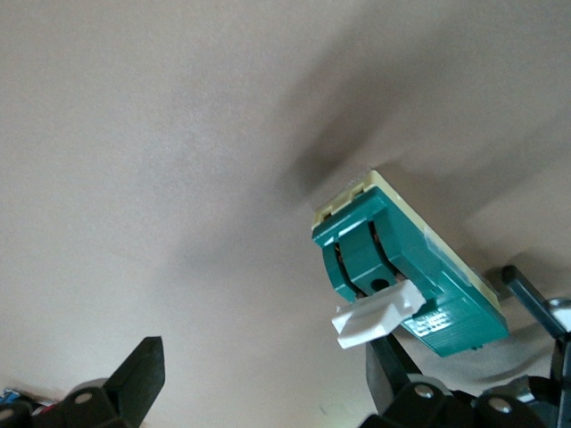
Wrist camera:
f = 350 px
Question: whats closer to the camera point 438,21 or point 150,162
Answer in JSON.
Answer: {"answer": "point 438,21"}

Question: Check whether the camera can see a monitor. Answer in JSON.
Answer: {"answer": false}

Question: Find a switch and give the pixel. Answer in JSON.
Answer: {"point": [406, 267]}

